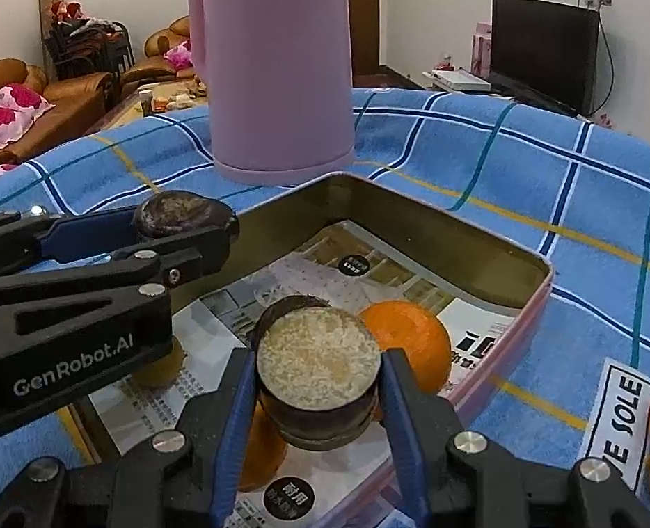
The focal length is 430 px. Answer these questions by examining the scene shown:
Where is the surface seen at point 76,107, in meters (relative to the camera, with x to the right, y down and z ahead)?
(-1.630, -1.018, 2.325)

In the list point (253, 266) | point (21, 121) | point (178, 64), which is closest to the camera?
point (253, 266)

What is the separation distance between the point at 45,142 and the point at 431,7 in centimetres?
282.1

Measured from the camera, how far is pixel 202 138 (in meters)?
0.427

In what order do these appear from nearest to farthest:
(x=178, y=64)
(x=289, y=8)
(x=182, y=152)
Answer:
(x=289, y=8) < (x=182, y=152) < (x=178, y=64)

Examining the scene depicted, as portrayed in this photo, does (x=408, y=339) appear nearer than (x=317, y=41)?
Yes

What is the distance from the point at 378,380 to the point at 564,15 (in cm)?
187.6

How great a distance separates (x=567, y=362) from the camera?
192 millimetres

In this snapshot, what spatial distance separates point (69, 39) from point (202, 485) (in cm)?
420.5

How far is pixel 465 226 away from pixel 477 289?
1.48 inches

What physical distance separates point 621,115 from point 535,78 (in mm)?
474

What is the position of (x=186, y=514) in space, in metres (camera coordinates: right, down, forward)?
(-0.024, 0.045, 0.065)

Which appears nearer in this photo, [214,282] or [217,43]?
[214,282]

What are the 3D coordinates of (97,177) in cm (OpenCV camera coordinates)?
(-21.2, -7.9, 35.2)

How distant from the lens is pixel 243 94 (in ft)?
1.076

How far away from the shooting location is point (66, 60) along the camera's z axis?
119.05 inches

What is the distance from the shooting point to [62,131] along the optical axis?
2099 mm

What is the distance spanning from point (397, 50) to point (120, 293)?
162.80 inches

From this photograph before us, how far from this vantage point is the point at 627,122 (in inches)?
51.10

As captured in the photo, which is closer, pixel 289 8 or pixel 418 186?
pixel 289 8

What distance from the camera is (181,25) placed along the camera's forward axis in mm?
3180

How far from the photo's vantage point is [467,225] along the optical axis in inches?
8.49

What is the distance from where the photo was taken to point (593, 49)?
125.9 cm
